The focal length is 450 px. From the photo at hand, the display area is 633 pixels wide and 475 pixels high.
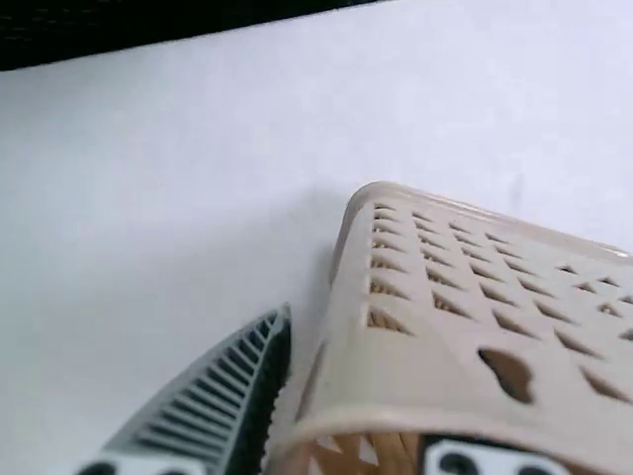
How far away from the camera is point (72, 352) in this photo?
0.692 ft

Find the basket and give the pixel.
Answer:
(465, 328)

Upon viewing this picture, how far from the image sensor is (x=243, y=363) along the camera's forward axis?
0.107 m

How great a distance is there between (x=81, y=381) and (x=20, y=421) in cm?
3.2

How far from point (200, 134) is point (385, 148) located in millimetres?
97

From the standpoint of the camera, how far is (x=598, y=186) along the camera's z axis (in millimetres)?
235

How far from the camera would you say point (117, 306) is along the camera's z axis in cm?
21.5

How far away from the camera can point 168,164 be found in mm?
231

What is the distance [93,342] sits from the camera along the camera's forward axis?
0.212m

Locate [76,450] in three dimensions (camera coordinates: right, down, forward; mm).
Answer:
(-103, 99, 203)

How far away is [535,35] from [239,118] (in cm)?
16.6

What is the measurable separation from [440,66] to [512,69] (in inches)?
1.51

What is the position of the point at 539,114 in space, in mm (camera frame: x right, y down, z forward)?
(124, -62, 240)

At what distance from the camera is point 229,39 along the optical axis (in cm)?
25.0

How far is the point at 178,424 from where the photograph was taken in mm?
87
